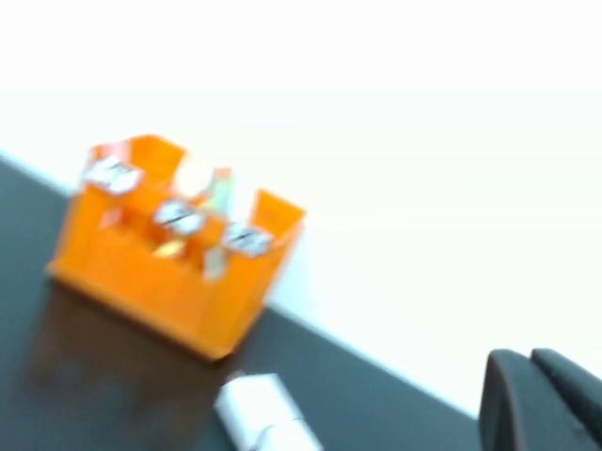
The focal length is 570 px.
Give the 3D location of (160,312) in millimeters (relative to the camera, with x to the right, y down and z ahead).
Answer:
(-133, 72, 547)

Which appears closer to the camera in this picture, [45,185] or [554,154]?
[554,154]

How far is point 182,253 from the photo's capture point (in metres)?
0.56

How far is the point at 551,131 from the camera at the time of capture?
0.56 m

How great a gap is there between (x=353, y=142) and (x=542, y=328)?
11.05 inches

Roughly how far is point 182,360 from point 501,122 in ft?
1.26

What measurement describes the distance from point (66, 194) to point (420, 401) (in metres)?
0.49

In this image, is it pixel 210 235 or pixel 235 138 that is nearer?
pixel 210 235

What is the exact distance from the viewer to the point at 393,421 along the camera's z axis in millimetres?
585

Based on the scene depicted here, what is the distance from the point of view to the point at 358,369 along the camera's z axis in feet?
2.11

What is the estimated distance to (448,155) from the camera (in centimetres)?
58.8

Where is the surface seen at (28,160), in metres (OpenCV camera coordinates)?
(-0.343, -0.099, 0.730)

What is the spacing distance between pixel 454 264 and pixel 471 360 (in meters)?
0.11

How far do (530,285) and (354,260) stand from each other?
0.19m

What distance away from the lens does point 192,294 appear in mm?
533

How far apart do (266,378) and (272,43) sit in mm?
347

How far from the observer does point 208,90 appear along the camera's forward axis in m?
0.64

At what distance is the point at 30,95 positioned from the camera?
70.5 cm

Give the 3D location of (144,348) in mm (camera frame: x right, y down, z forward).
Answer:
(-141, 101, 523)

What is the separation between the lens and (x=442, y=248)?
61.4cm
